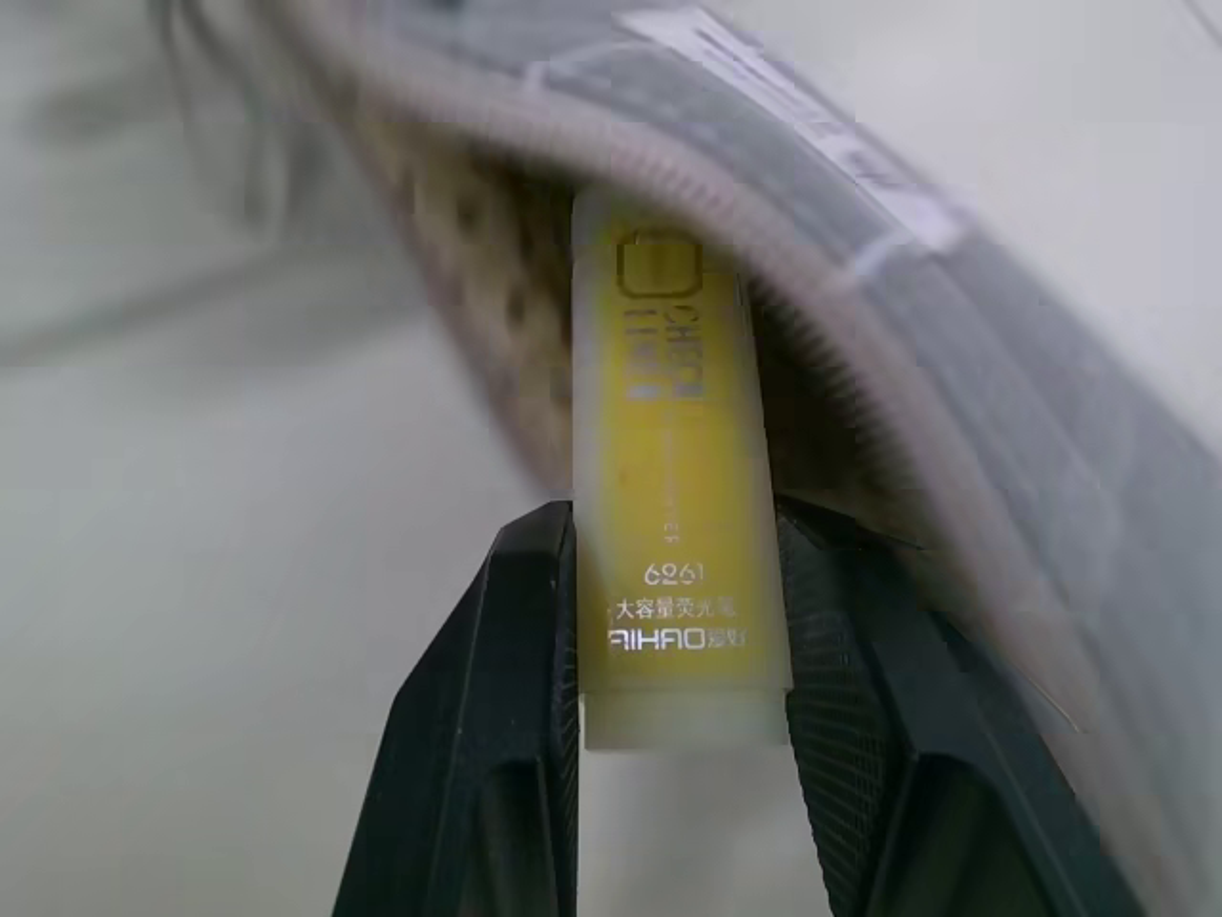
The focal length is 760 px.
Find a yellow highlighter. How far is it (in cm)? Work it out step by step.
Pixel: (673, 478)
Opposite edges: (573, 472), (767, 461)
Apparent span = sqrt((767 - 573)^2 + (472 - 461)^2) = 194 px
Real span ≈ 2.3 cm
Depth = focal length * real span / apparent span = 760 * 2.3 / 194 = 9.0 cm
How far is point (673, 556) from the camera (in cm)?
8.3
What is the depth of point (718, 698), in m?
0.078
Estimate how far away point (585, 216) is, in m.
0.096
